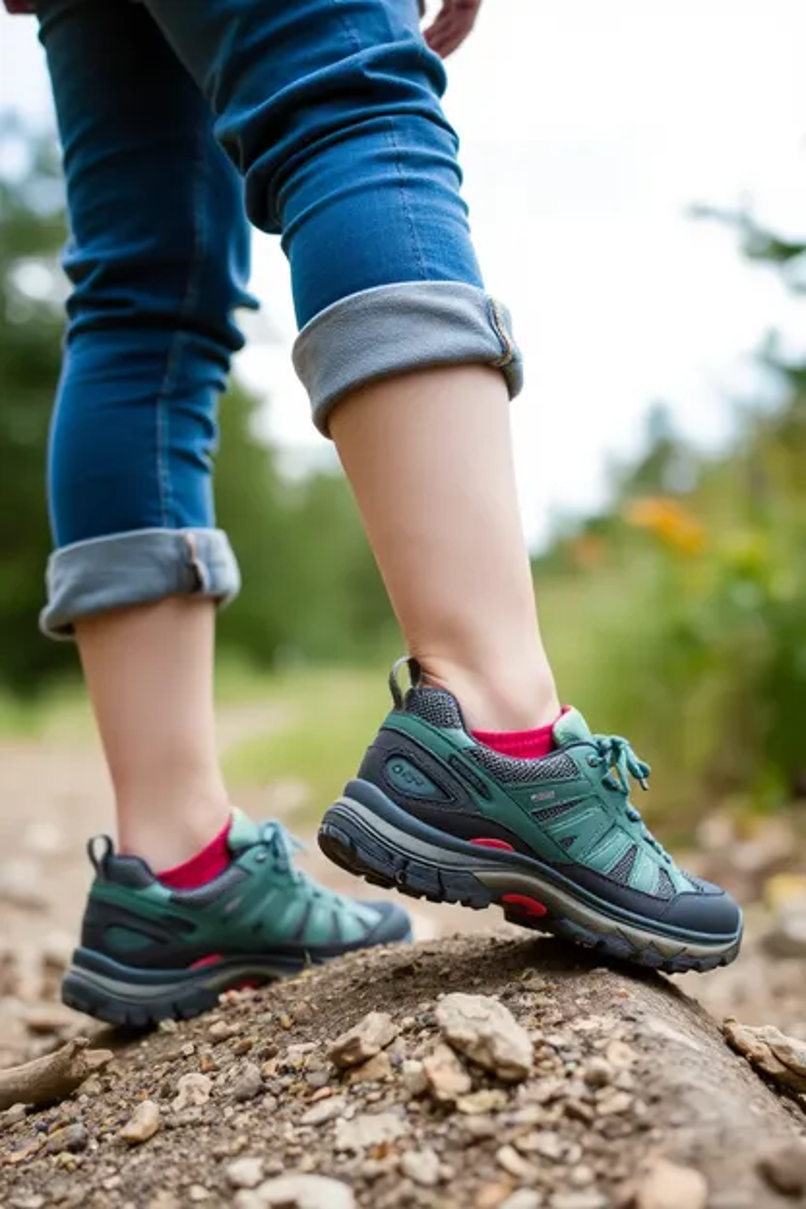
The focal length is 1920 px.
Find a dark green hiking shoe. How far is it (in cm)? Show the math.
Pixel: (526, 836)
Endpoints: (363, 766), (739, 929)
Apparent size = sqrt((739 - 363)^2 + (929 - 766)^2) = 410 px
Physical size ≈ 26.2 cm
Depth = focal length * physical size / apparent size = 1920 * 26.2 / 410 = 122.7 cm
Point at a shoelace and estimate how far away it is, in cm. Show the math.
Pixel: (620, 777)
Endpoints: (605, 735), (667, 863)
Apparent size = sqrt((667 - 605)^2 + (863 - 735)^2) = 142 px
Physical size ≈ 9.4 cm
Depth = focal length * physical size / apparent size = 1920 * 9.4 / 142 = 127.1 cm
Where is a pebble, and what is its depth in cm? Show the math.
Pixel: (297, 1194)
Endpoints: (237, 1196), (351, 1192)
Apparent size = sqrt((351 - 237)^2 + (1196 - 1192)^2) = 114 px
Physical size ≈ 6.1 cm
Depth = focal length * physical size / apparent size = 1920 * 6.1 / 114 = 102.7 cm
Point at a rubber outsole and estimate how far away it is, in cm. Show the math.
Pixel: (496, 884)
Endpoints: (322, 826), (721, 965)
Apparent size = sqrt((721 - 322)^2 + (965 - 826)^2) = 423 px
Physical size ≈ 26.8 cm
Depth = focal length * physical size / apparent size = 1920 * 26.8 / 423 = 121.6 cm
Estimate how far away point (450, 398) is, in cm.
119.9
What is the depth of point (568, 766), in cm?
123.4
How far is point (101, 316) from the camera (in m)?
1.508
